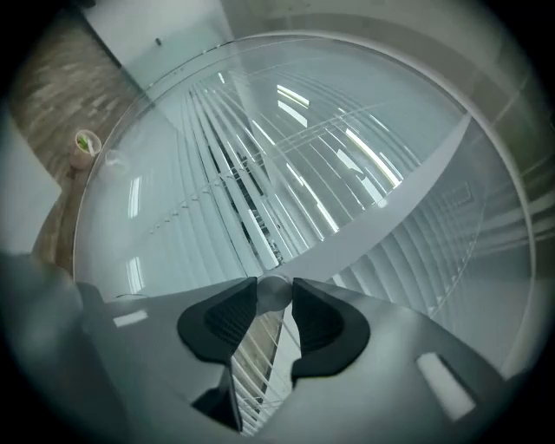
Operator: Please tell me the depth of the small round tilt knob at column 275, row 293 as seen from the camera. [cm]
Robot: Roughly 10.3 cm.
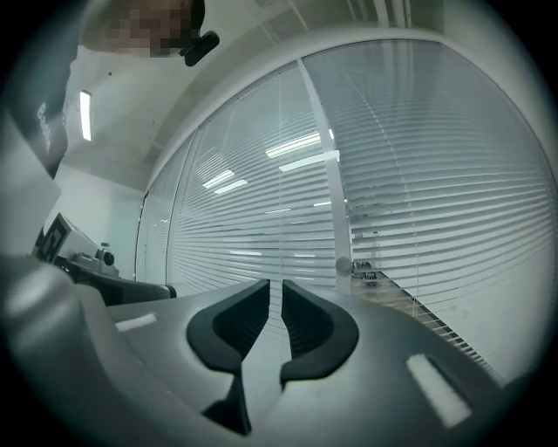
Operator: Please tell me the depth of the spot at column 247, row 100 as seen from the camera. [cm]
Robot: Roughly 64.6 cm.
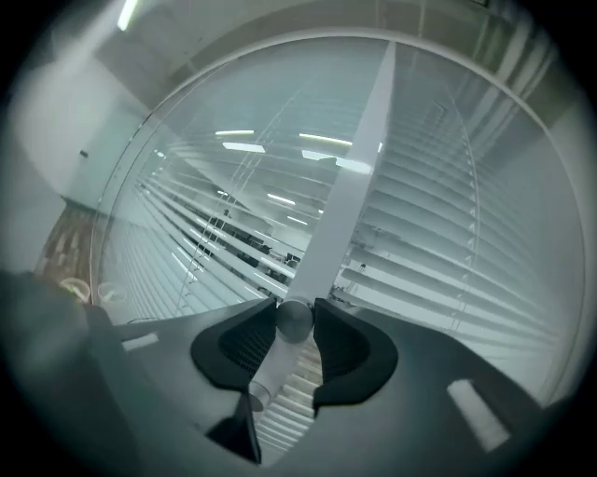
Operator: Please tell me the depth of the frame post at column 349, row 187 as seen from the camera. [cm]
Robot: Roughly 12.1 cm.
